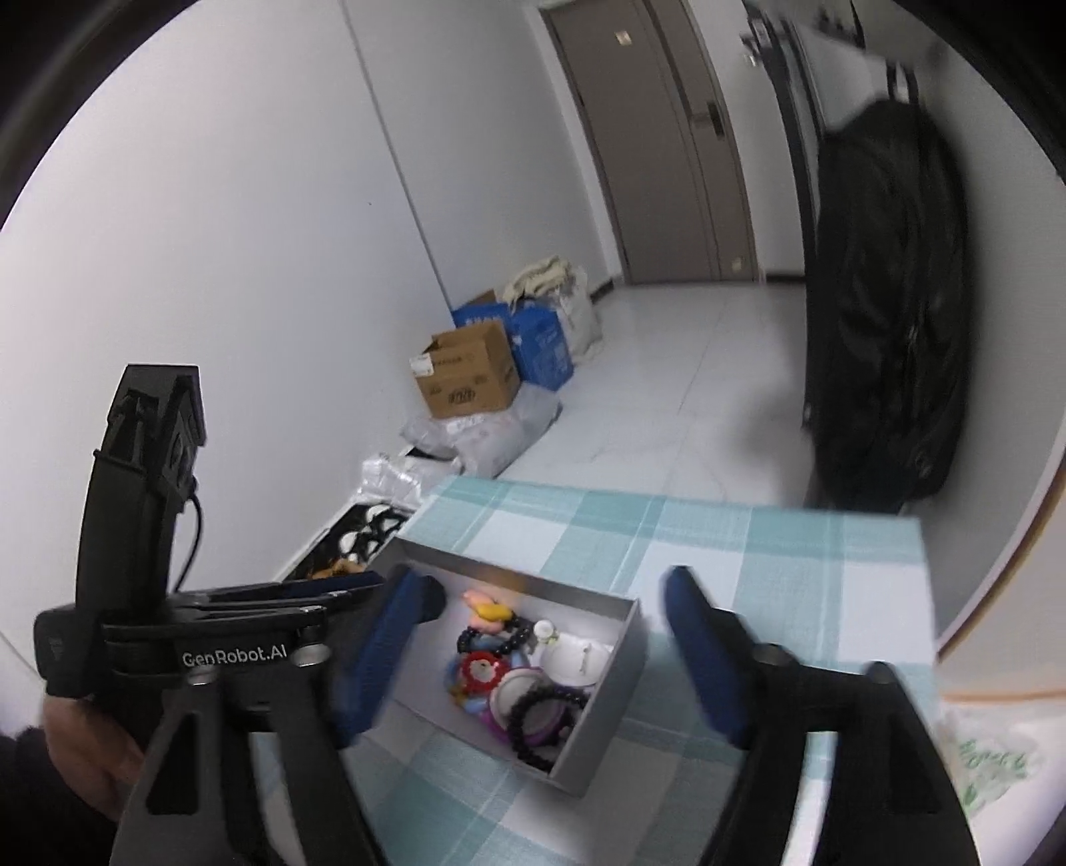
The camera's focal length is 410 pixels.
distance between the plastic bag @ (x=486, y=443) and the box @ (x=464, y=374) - 21.2 cm
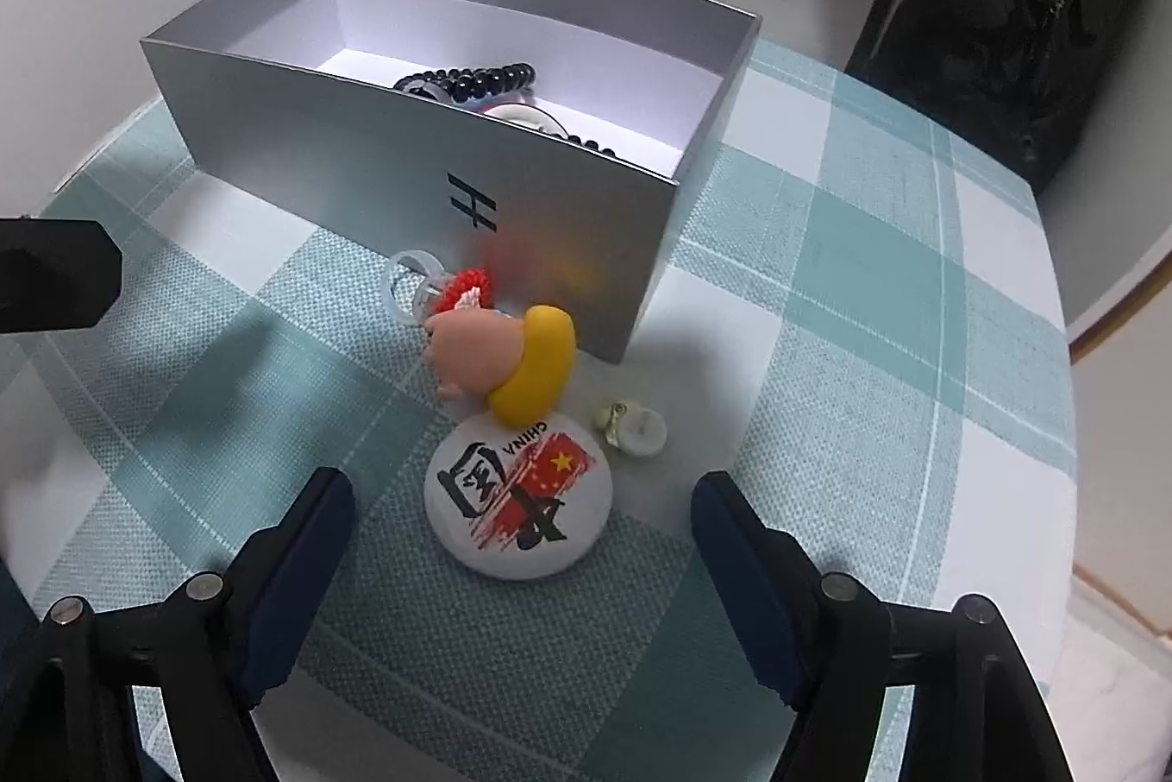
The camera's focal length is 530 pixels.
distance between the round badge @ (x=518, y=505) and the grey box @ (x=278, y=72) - 11.6 cm
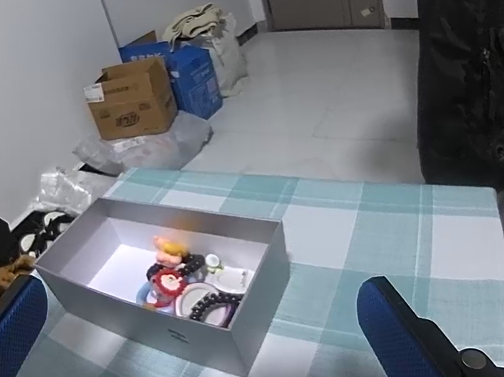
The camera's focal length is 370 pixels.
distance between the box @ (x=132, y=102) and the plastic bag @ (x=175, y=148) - 21.3 cm
